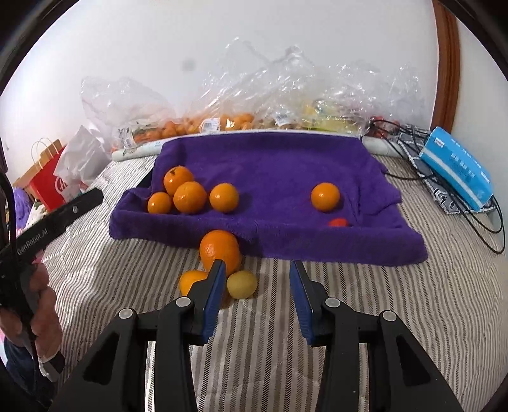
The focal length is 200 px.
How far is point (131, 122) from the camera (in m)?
0.356
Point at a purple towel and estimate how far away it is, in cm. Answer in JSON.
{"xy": [270, 165], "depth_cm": 29.5}
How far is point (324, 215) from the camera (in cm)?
21.2
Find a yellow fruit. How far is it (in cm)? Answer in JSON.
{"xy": [242, 284], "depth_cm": 15.2}
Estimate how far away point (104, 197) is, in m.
0.306
